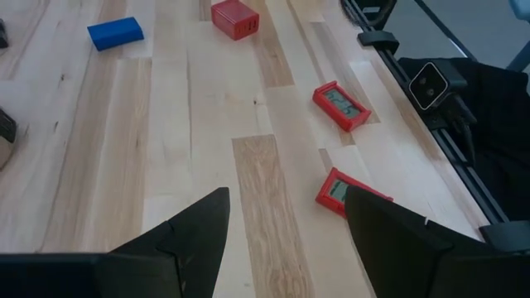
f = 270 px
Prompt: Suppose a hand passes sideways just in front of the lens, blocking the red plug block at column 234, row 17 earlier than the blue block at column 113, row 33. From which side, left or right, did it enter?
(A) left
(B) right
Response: (B)

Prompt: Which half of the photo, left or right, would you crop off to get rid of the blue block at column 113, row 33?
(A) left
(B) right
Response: (A)

